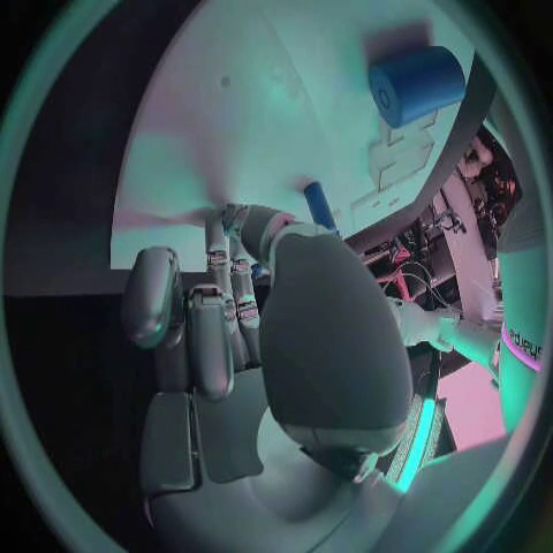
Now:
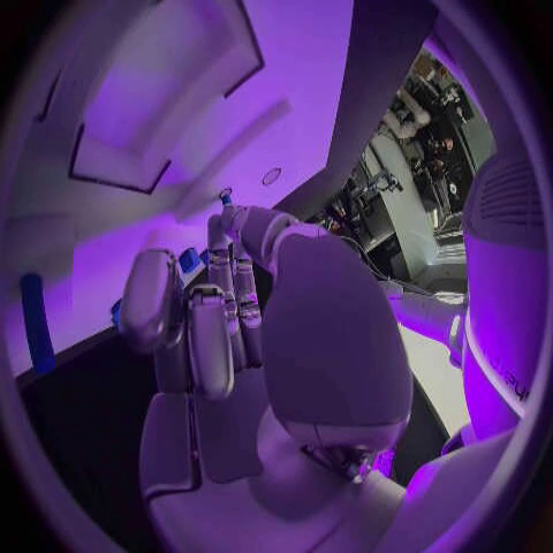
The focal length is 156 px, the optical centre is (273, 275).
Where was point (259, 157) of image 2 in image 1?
[396, 190]
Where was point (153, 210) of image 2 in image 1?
[354, 198]
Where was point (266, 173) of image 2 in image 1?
[392, 199]
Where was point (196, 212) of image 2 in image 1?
[360, 209]
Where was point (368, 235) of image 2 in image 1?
[429, 273]
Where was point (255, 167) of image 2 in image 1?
[391, 195]
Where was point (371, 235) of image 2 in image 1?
[433, 274]
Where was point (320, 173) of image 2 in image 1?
[409, 205]
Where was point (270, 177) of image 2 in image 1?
[391, 202]
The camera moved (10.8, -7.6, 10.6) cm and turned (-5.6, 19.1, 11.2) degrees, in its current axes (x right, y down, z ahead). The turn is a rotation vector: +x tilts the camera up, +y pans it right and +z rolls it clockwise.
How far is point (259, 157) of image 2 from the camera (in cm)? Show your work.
Same point in image 1: (396, 190)
Lens distortion: too large to triangulate
Depth ≈ 11.4 cm
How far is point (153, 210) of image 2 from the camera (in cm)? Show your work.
Same point in image 1: (354, 198)
Lens distortion: too large to triangulate
Depth ≈ 8.6 cm
